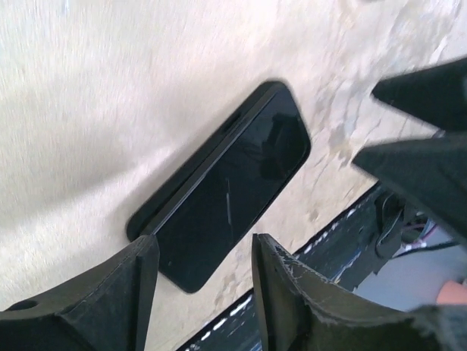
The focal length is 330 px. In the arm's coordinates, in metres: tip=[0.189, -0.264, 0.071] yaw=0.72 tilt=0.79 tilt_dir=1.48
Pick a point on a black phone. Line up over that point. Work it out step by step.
Black phone: pixel (201, 212)
Spot straight below the gripper: (147, 199)
Offset right in the picture ≈ 0.038 m
Offset up in the picture ≈ -0.017 m
Picture right, in the arm's axes = (cos(yaw), sin(yaw)) = (cos(0.72), sin(0.72)) = (0.752, 0.659)
Picture up, in the arm's axes = (-sin(yaw), cos(yaw)) = (-0.659, 0.752)
Move = offset right × picture right + offset up × picture up = 0.038 × (0.752, 0.659) + (-0.017) × (-0.659, 0.752) = (0.040, 0.012) m
Target = tip + move = (0.189, -0.264) + (0.040, 0.012) = (0.229, -0.252) m
Distance to move = √(0.040² + 0.012²) = 0.042 m
Lined up already (within 0.02 m)? 0.042 ≥ 0.02, so no
